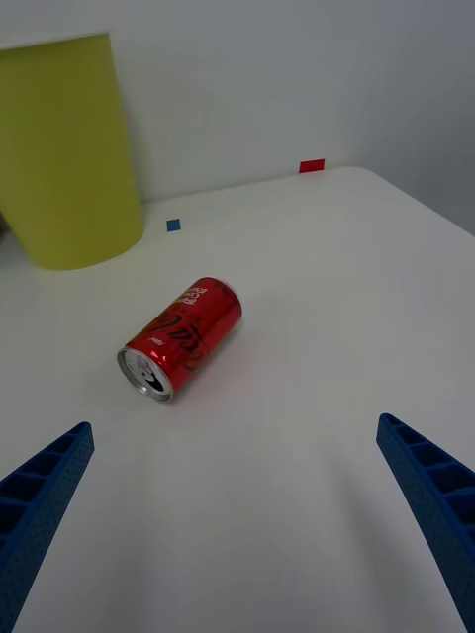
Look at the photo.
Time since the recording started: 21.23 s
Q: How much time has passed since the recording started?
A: 21.23 s have passed since the recording started.
Q: Which would the camera see as farther away: the green bin at x=64, y=148 or point x=197, y=312?
A: the green bin at x=64, y=148
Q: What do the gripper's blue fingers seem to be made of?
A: They seem to be made of plastic.
Q: Can you tell me whether the can at x=181, y=337 or point x=294, y=304 is closer to the camera?
A: the can at x=181, y=337
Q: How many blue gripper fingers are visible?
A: There are two blue gripper fingers visible.
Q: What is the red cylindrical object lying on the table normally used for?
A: Holding a drink
